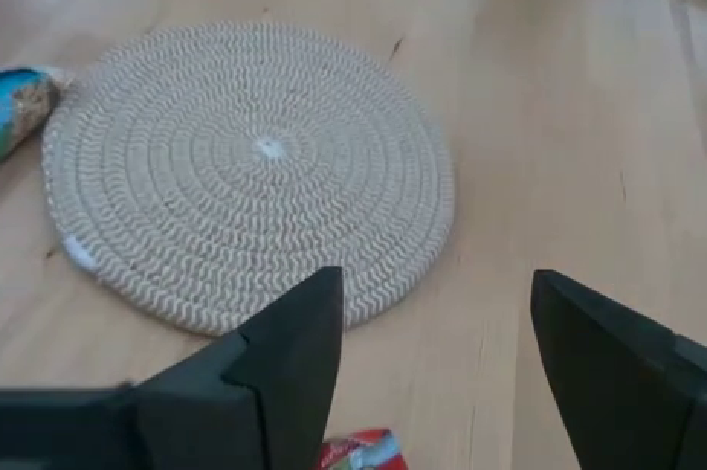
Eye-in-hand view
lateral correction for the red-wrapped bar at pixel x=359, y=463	left
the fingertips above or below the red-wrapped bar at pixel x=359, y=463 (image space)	above
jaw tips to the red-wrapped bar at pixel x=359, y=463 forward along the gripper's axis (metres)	0.034
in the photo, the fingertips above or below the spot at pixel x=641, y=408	above
